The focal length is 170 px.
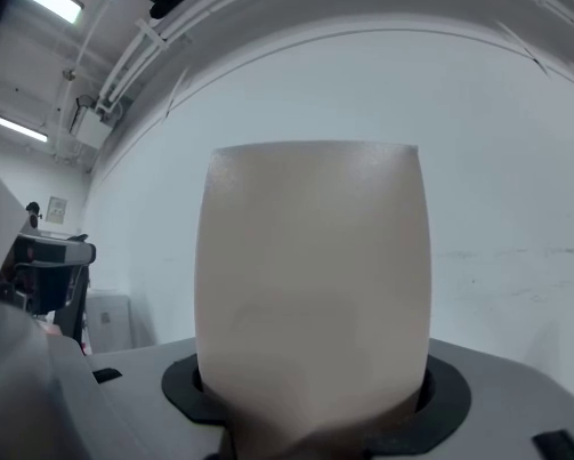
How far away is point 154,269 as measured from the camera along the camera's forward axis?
72.8cm

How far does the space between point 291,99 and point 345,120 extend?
24.8cm

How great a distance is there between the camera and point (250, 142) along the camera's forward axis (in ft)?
1.988

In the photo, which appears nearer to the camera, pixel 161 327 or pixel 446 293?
pixel 446 293

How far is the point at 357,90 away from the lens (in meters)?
0.477

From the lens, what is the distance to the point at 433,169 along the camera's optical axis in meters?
0.345

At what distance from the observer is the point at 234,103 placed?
2.348 feet

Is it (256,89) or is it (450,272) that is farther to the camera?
(256,89)

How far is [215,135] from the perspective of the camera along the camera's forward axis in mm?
713

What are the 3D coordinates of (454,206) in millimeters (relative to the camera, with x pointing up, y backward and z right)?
(68, -309, 404)

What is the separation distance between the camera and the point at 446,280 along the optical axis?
0.945 ft

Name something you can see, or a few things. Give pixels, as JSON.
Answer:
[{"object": "folder", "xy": [312, 285]}]

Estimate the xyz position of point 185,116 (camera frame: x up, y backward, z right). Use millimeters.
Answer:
(700, -899, -631)

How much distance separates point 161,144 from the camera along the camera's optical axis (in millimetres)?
958

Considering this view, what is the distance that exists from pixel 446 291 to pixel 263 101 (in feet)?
2.946

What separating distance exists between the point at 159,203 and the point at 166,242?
24.2 cm

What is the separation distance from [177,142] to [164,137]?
234 millimetres
